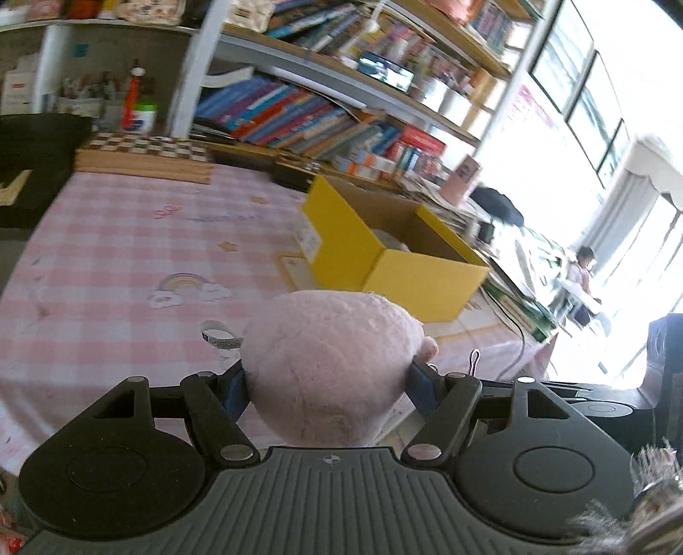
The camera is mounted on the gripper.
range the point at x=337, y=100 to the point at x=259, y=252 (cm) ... 58.2
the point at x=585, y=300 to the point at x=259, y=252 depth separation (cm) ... 146.0
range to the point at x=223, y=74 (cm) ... 59.0
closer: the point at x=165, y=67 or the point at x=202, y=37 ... point at x=202, y=37
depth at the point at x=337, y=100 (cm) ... 78.7
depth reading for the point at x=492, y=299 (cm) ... 66.5
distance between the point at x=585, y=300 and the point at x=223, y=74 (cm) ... 269.6
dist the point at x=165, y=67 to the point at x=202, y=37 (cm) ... 29.7
